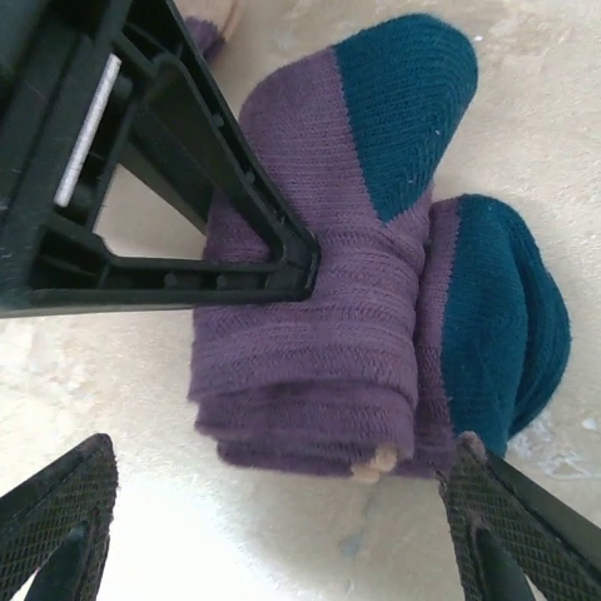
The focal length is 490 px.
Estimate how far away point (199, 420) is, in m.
0.125
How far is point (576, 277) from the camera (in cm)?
14.7
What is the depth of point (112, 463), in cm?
9.2
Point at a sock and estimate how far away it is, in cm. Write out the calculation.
Pixel: (303, 387)
Edges: (289, 469), (363, 31)
Apparent size = sqrt((363 - 289)^2 + (469 - 31)^2) = 444 px
Real size: about 10.7 cm
Depth = focal length * real size / apparent size = 490 * 10.7 / 444 = 11.8 cm
